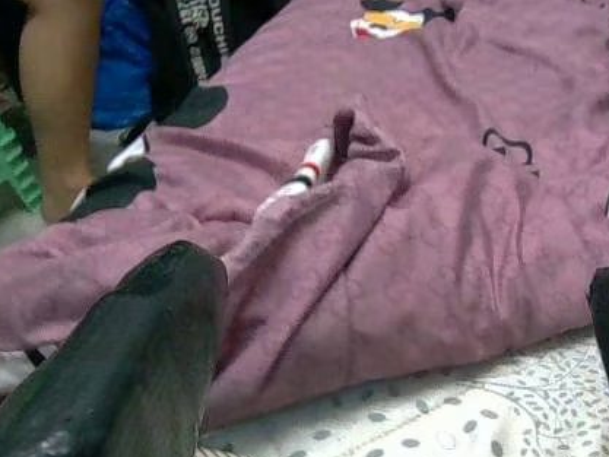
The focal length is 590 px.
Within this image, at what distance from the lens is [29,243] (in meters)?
0.321

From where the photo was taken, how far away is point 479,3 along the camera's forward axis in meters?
0.699

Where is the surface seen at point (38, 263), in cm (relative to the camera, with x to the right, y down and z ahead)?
(-12.0, 1.6, 28.3)

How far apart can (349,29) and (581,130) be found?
35.6cm

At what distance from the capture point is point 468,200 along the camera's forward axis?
1.020ft

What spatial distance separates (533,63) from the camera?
0.545 m

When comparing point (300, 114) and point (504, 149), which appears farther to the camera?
point (300, 114)

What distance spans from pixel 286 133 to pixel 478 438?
29.3 cm

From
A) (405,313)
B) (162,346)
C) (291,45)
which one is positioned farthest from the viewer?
(291,45)

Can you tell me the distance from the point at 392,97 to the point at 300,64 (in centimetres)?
12.5

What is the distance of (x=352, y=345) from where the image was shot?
0.857ft

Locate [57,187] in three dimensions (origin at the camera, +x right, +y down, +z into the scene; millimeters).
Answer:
(-434, -72, 1104)

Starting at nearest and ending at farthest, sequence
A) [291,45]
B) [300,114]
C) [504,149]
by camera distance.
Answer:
1. [504,149]
2. [300,114]
3. [291,45]

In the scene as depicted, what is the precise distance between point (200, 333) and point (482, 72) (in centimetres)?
51.6

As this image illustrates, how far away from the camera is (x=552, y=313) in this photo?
0.942ft

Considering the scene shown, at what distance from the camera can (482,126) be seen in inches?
17.81

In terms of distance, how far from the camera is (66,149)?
1069mm

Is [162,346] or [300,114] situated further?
[300,114]

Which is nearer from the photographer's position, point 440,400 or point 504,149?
point 440,400

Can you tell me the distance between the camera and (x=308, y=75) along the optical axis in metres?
0.578

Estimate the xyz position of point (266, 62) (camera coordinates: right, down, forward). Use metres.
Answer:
(-0.037, -0.170, 0.620)

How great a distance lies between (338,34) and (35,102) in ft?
1.915

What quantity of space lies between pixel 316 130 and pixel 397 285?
0.768ft
